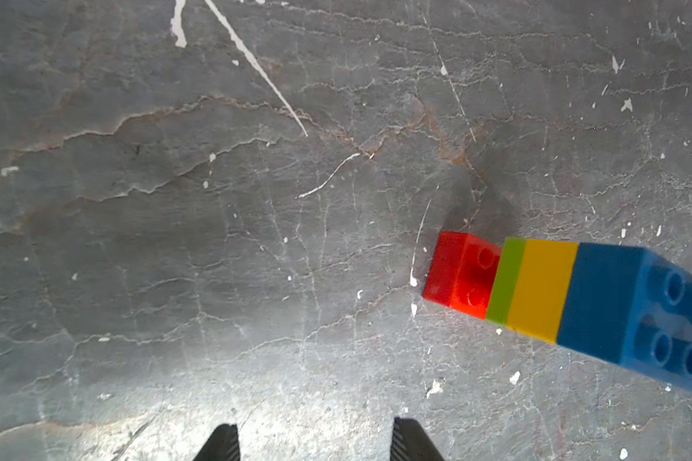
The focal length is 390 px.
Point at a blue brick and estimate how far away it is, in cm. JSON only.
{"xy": [682, 340], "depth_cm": 12.5}
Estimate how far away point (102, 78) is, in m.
0.13
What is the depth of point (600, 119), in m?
0.23
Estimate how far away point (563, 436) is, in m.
0.23
